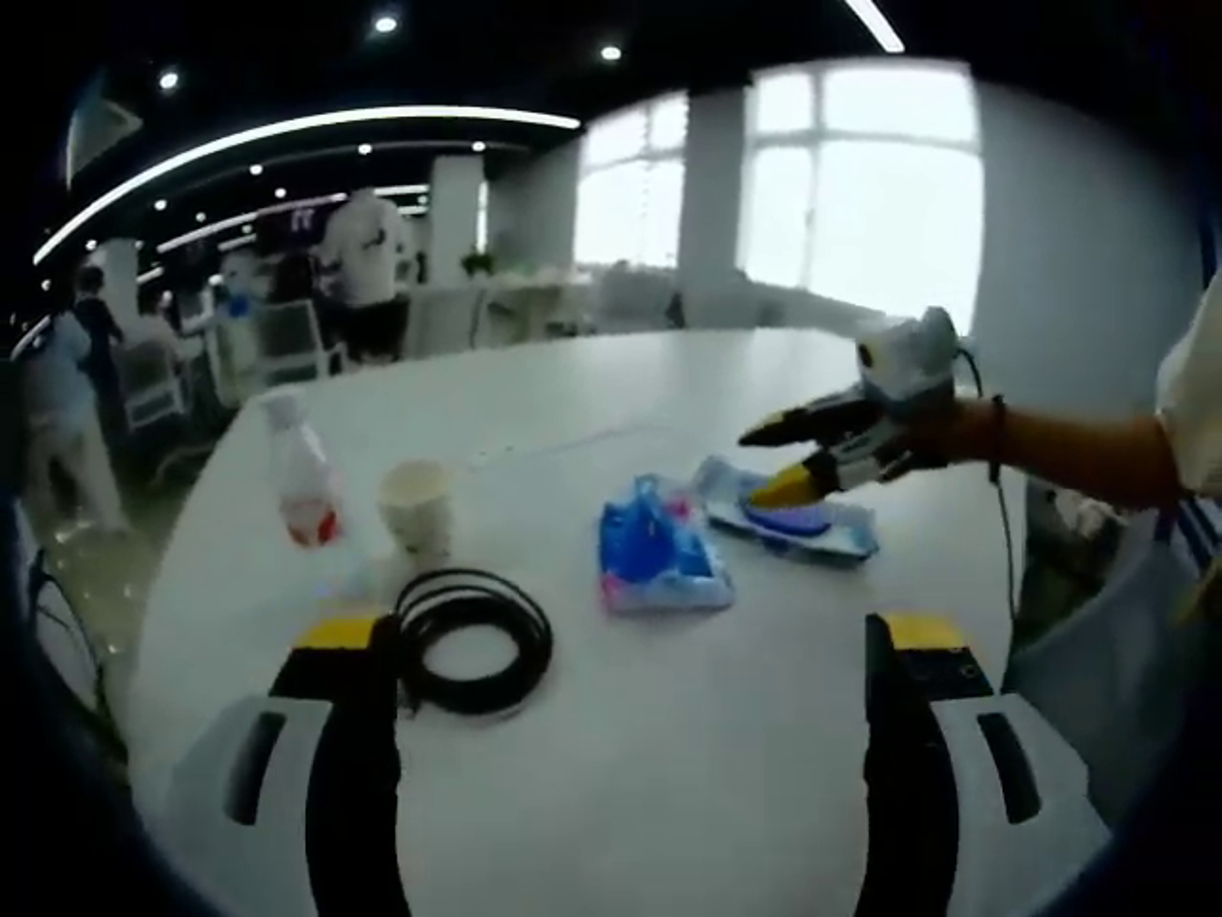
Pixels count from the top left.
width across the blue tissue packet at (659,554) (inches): 4
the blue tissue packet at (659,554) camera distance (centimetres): 33
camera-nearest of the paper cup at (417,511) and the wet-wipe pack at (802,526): paper cup
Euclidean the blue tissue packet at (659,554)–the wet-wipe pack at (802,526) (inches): 6
